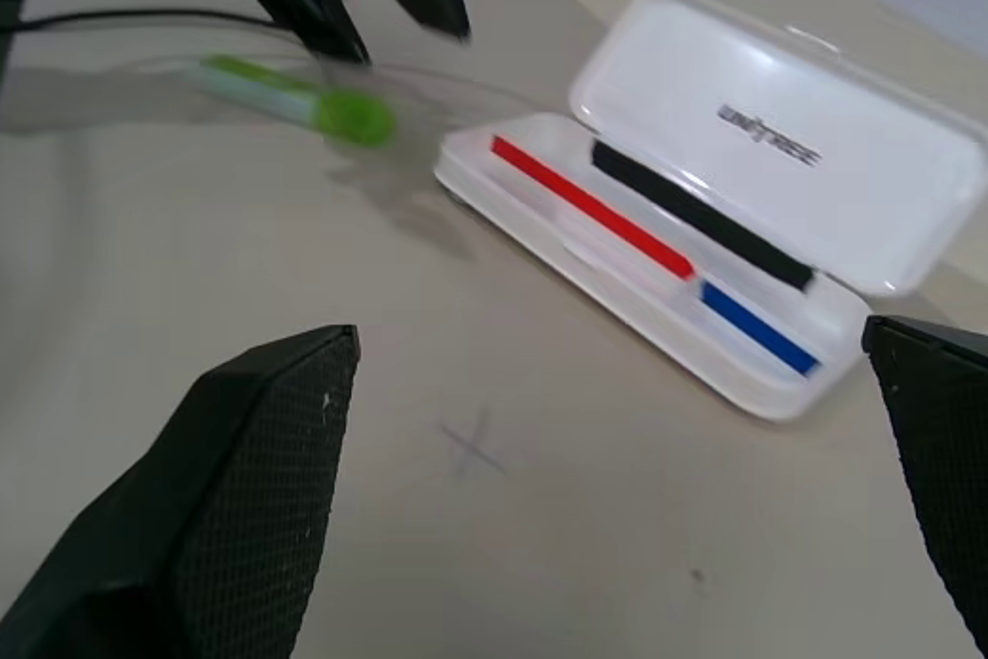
The true width of the lid is 0.089 metres.
In real life, the lid is about 0.193 metres long.
In camera coordinates, the lid has a depth of 0.327 metres.
In camera coordinates, the white hard-plastic pencil case has a depth of 0.346 metres.
